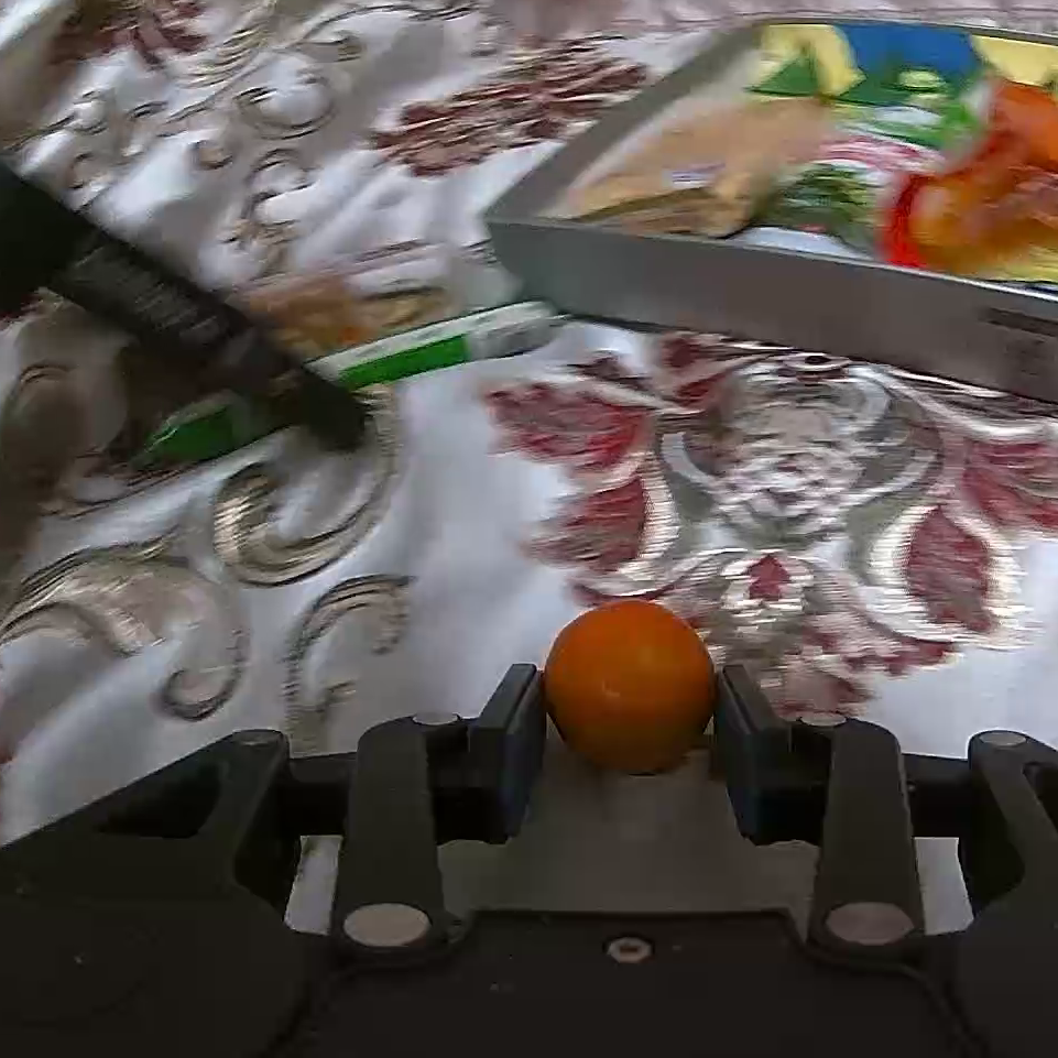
The tangerine is roughly 1.2 in across.
The distance between the camera and the tangerine comes out to 5.4 in.
